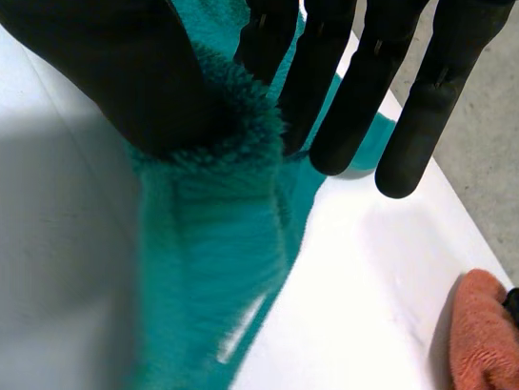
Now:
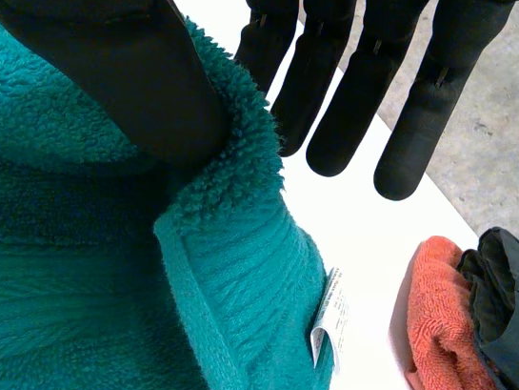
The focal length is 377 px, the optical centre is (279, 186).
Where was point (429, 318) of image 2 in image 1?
[481, 349]
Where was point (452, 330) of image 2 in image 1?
[509, 366]
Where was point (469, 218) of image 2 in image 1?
[505, 262]
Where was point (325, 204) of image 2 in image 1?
[372, 214]
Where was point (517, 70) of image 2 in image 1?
out of view
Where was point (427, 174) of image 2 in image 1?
[466, 210]
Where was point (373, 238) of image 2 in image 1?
[416, 260]
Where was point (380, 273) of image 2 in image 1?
[422, 296]
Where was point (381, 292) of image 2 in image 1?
[422, 315]
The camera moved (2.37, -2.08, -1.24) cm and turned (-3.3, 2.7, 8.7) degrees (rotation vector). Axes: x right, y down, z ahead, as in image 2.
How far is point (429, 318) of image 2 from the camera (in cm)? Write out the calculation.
In image 1: (481, 349)
Lens distortion: small
With the camera's turn undone = (481, 349) rotated by (3.3, -2.7, -8.7) degrees = (474, 291)
Shift in x = 474 - 429 = 45 px
Pixels from centre = 474 - 279 = 195 px
Depth = (focal length * move right - pixels from centre * move ahead) / shift = (377 * 2.37 - 195 * (-1.24)) / 45 = (893.49 - (-241.8)) / 45 = 1135.29 / 45 = 25.2 cm
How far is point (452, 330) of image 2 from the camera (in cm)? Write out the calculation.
In image 1: (509, 366)
Lens distortion: small
With the camera's turn undone = (509, 366) rotated by (3.3, -2.7, -8.7) degrees = (502, 302)
Shift in x = 502 - 452 = 50 px
Pixels from centre = 502 - 279 = 223 px
Depth = (focal length * move right - pixels from centre * move ahead) / shift = (377 * 2.37 - 223 * (-1.24)) / 50 = (893.49 - (-276.52)) / 50 = 1170.01 / 50 = 23.4 cm
